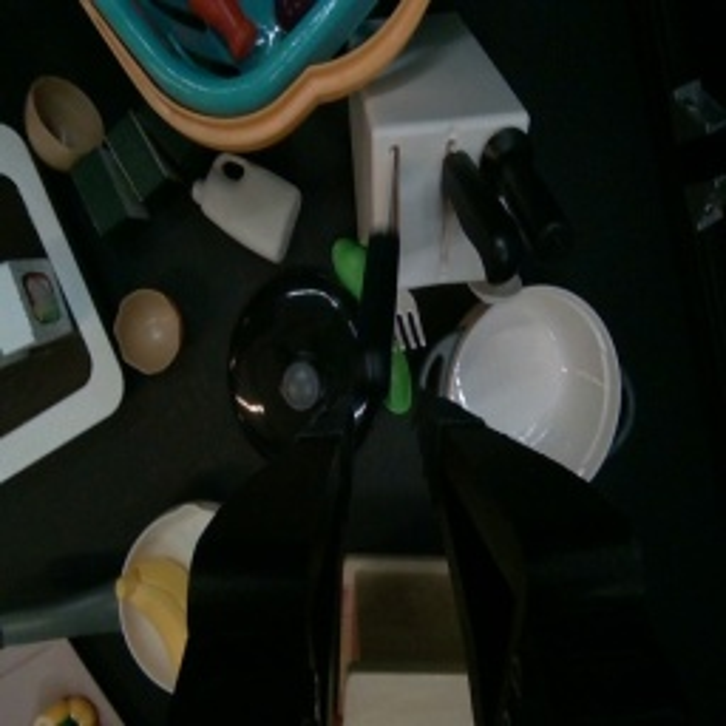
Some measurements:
ok so the spot at pixel <358, 650> and the white bowl at <526, 384>, which one is further away from the camera in this shot the white bowl at <526, 384>
What depth does the camera see the holder at <432, 137> at? roughly 19.8 centimetres
How far does the camera sit from the spot at pixel <140, 55>? roughly 18.1 centimetres
Report the depth value at the spot at pixel <599, 310>. roughly 33.9 centimetres
Can you measure the black round lid at <299, 370> to the holder at <432, 137>? roughly 14.8 centimetres
